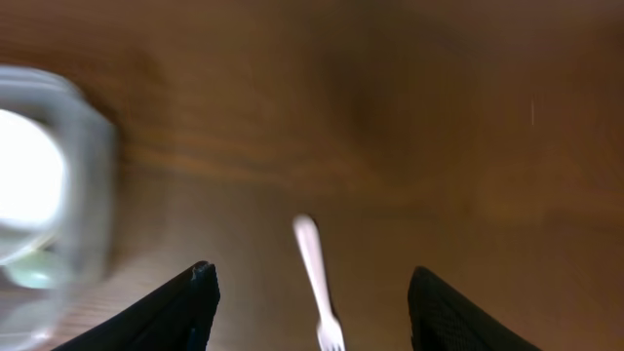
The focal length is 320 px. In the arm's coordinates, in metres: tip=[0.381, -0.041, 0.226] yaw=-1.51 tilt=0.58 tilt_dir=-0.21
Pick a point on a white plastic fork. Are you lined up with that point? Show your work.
White plastic fork: pixel (306, 232)
Going straight down, the gripper lands at: (270, 237)
Offset right in the image ≈ 0.037 m
Offset up in the image ≈ 0.005 m
Image right, in the arm's axes = (cos(yaw), sin(yaw)) = (cos(-1.51), sin(-1.51)) = (0.061, -0.998)
Image up, in the arm's axes = (-sin(yaw), cos(yaw)) = (0.998, 0.061)
Move = offset right · image right + offset up · image up = 0.037 · (0.061, -0.998) + 0.005 · (0.998, 0.061) = (0.007, -0.037) m
New position = tip + move = (0.381, -0.041) + (0.007, -0.037) = (0.388, -0.078) m
Distance to move = √(0.007² + (-0.037)²) = 0.038 m
Lined up (within 0.02 m)? 0.038 ≥ 0.02, so no
